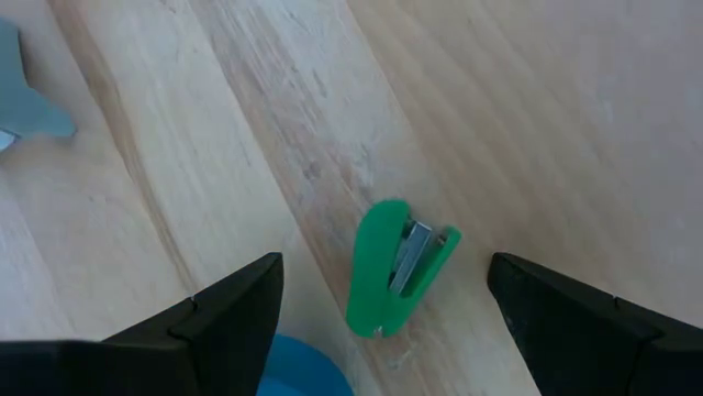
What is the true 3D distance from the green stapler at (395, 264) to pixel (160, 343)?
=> Just about 6.0 cm.
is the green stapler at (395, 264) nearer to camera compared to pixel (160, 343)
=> No
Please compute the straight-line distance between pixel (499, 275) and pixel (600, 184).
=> Straight line: 3.7 cm.
